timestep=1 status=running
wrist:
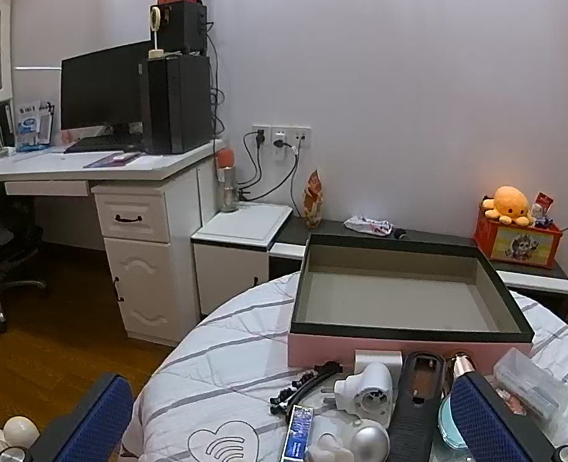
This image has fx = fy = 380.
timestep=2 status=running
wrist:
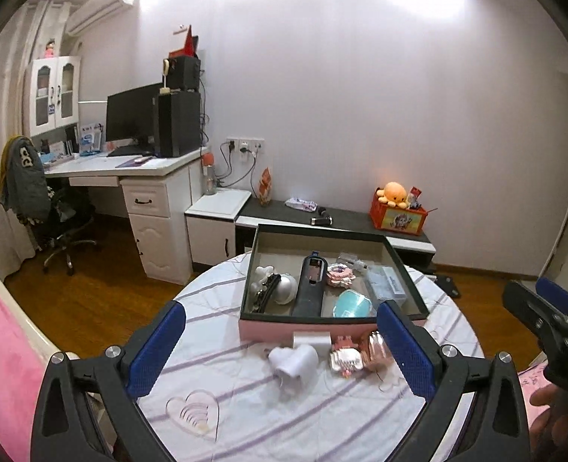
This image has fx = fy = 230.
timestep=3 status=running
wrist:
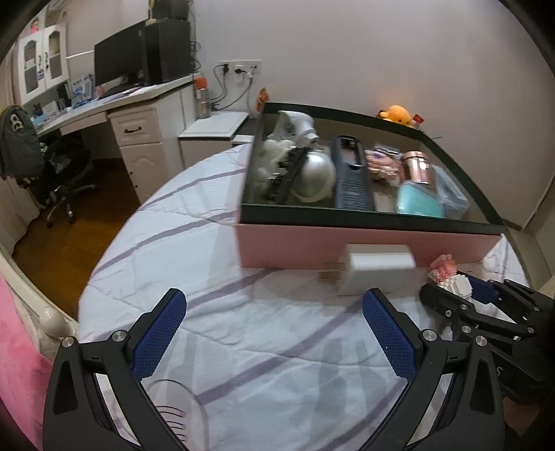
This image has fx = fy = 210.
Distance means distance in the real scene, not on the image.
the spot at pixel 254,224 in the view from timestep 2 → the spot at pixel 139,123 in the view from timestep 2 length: 3.4 feet
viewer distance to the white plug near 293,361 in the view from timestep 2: 0.8 feet
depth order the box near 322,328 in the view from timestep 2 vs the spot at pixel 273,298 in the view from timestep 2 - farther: the spot at pixel 273,298 in the view from timestep 2
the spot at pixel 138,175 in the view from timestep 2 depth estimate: 3.1 feet
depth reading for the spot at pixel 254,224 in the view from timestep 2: 4.0 feet
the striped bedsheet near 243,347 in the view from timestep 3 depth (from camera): 0.4 feet
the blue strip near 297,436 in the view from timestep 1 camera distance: 1.0 feet
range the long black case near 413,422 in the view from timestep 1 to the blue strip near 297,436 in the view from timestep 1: 0.3 feet
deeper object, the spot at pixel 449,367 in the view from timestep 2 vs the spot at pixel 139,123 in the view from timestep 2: the spot at pixel 139,123 in the view from timestep 2
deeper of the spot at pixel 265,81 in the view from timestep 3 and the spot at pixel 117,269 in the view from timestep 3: the spot at pixel 265,81 in the view from timestep 3
